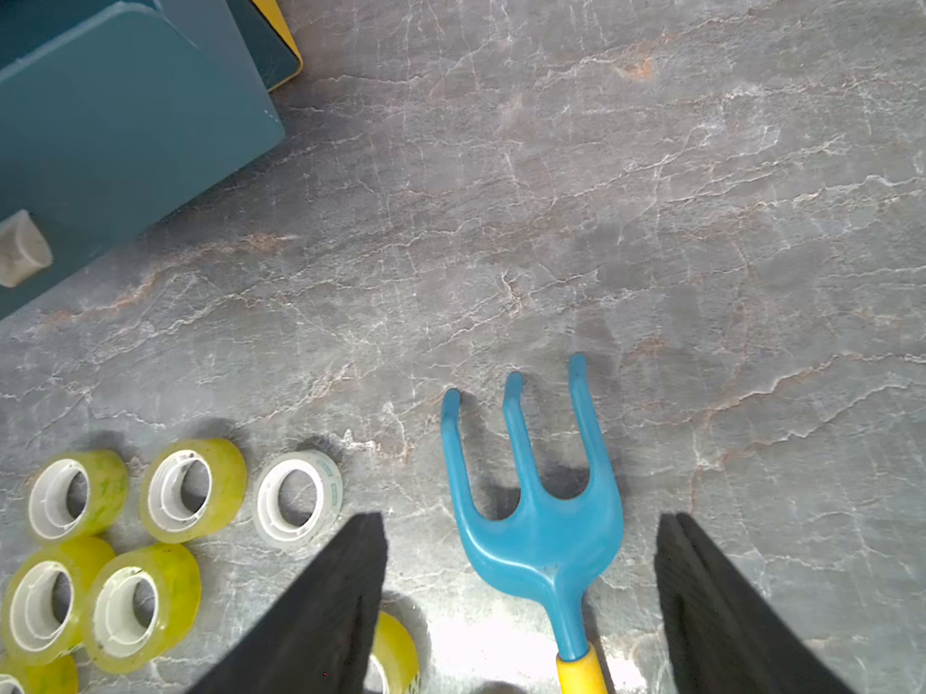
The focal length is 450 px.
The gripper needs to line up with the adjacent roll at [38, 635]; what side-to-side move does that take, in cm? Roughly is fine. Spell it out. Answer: twenty-three centimetres to the left
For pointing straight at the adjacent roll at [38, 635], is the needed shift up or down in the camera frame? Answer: down
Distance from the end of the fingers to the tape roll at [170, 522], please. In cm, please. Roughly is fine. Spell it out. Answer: twenty-two centimetres
